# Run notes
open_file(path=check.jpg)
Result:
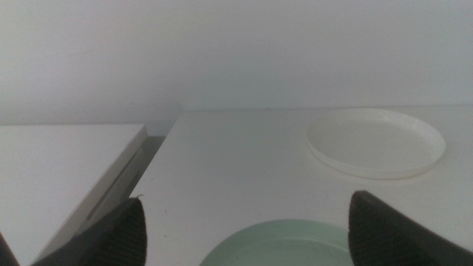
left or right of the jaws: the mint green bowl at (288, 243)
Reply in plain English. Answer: From the hand's current position, the mint green bowl at (288, 243) is to the right.
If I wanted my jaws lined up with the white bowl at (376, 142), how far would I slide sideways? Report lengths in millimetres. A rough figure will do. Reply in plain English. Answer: To be in line with the white bowl at (376, 142), the fingertips should slide 206 millimeters right.
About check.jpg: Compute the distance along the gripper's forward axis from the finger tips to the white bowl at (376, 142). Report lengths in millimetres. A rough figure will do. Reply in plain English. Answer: For the fingertips to be even with the white bowl at (376, 142), the arm must advance 359 millimeters.
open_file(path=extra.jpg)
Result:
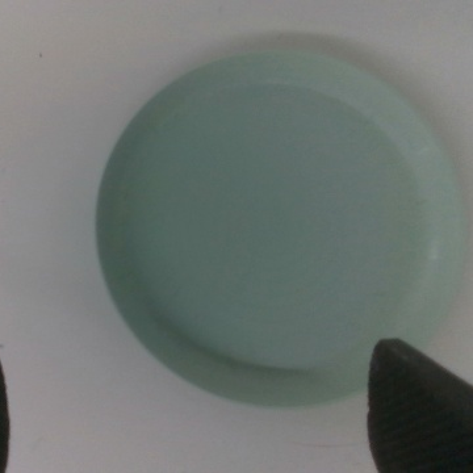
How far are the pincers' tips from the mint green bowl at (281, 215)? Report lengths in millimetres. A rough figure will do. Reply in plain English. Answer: The mint green bowl at (281, 215) is located 208 millimeters from the end effector's fingertips.
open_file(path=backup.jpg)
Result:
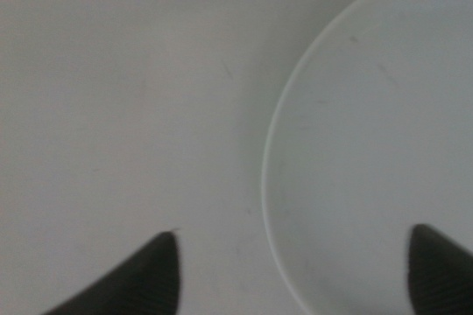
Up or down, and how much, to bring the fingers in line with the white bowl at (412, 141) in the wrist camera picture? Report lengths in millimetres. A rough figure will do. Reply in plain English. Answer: In the gripper's frame, the white bowl at (412, 141)'s up/down displacement from the approach line is 8 millimeters up.
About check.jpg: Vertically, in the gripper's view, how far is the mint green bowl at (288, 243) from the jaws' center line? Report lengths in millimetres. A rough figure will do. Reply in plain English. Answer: Aligning the fingers with the mint green bowl at (288, 243), as seen in the wrist camera, takes a vertical move of 159 millimeters down.
